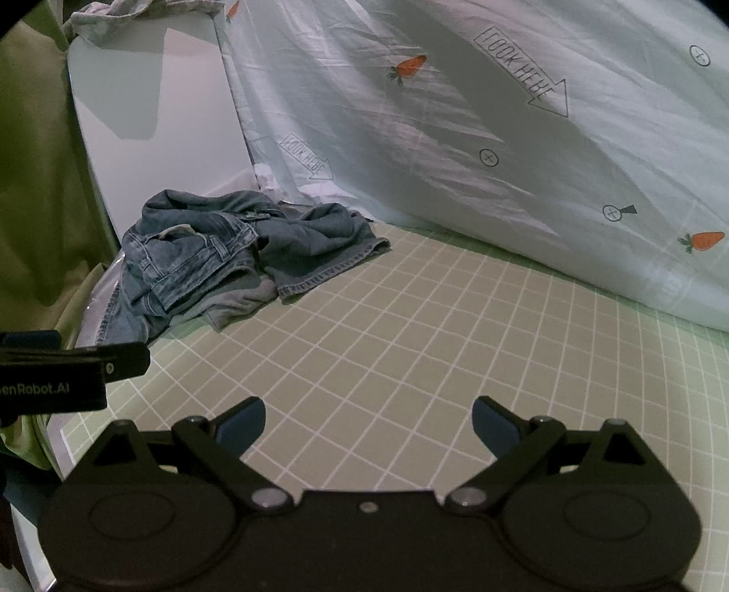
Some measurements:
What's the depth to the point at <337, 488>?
Approx. 25.7 cm
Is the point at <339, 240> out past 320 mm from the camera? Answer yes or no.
Yes
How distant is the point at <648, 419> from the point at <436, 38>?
Approx. 53.3 cm
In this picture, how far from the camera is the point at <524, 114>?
Approx. 33.7 cm
